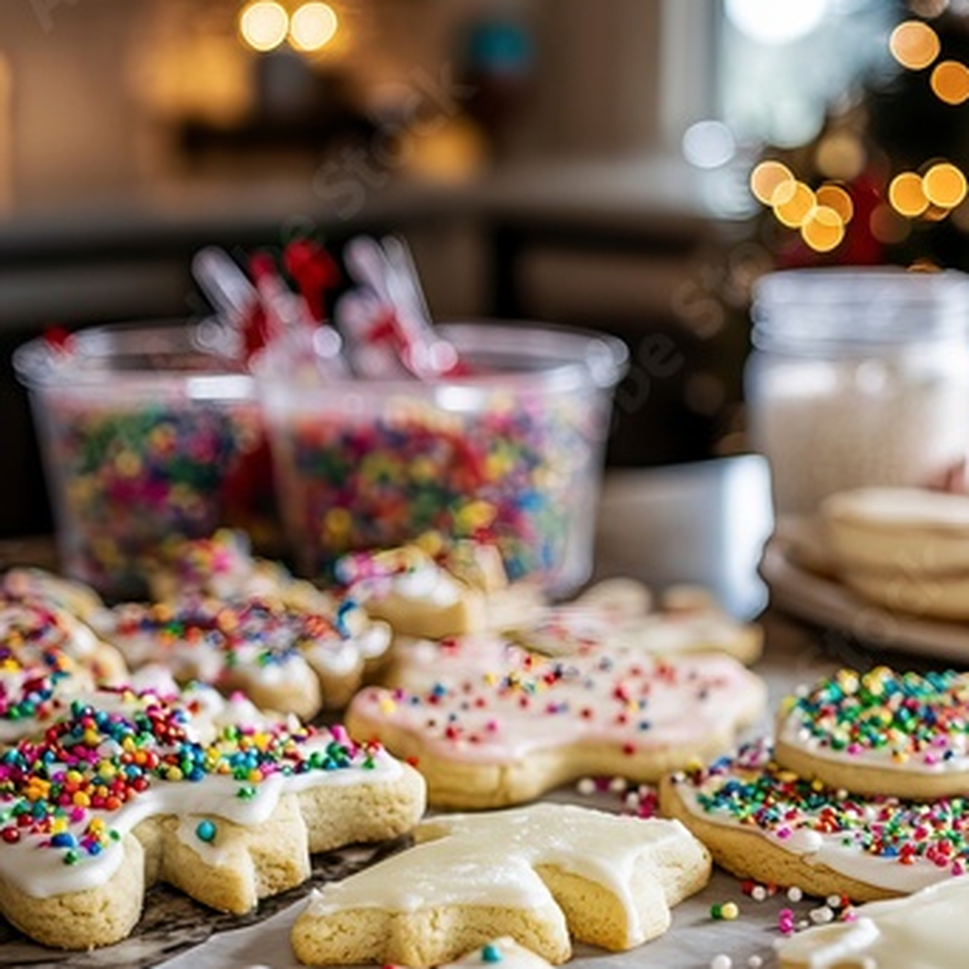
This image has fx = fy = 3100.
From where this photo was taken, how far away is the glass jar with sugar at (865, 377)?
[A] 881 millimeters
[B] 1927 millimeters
A
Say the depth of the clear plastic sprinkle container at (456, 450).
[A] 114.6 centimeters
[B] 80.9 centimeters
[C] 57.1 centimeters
B
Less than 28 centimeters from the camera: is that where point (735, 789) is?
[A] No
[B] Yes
A
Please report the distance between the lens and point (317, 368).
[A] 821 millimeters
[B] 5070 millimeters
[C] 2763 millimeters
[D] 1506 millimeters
A
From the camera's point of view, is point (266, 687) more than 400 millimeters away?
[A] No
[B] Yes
B
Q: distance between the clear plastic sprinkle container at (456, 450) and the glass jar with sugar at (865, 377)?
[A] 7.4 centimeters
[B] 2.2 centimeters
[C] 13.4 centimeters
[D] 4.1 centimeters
C
